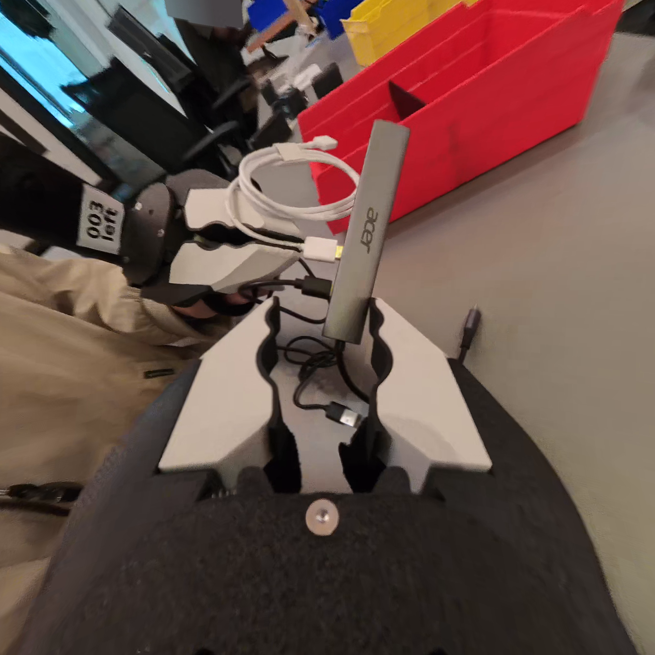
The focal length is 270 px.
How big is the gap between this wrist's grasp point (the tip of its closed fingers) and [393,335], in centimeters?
5.9

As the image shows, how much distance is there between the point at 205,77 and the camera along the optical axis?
1598 millimetres

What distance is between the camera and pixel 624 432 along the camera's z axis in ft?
0.516

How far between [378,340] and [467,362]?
0.148 meters

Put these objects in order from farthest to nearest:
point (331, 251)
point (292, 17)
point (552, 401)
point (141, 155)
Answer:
point (141, 155), point (292, 17), point (552, 401), point (331, 251)

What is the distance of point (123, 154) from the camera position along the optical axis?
369.0 centimetres

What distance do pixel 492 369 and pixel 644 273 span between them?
121 millimetres

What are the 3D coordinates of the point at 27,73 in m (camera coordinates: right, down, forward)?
(-3.474, -2.940, 3.181)

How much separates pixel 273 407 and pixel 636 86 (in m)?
0.476

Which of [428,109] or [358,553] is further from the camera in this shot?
[428,109]

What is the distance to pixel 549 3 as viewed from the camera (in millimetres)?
276

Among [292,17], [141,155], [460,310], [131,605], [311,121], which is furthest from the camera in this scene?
[141,155]

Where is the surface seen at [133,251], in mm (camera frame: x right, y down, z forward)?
(-138, -54, 195)

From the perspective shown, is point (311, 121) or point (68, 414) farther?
point (311, 121)

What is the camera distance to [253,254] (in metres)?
0.146

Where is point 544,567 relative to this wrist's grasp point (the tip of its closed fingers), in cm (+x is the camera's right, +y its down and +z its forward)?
(3.8, 5.6, -10.6)

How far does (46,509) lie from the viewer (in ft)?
0.803

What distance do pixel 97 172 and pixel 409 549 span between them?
72.2 cm

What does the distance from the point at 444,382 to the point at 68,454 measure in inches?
14.98

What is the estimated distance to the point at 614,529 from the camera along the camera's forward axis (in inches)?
5.53

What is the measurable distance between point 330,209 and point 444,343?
0.151 m

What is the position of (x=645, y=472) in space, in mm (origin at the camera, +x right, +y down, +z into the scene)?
(168, 77, 146)

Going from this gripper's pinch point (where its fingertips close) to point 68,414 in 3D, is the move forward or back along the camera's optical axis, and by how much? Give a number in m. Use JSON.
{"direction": "forward", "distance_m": 0.146}

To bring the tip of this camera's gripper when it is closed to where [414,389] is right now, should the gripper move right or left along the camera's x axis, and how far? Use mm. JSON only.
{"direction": "right", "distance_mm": 26}

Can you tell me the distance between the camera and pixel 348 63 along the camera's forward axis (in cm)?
84.6

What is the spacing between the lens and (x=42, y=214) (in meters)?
0.154

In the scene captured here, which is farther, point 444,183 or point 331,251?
point 444,183
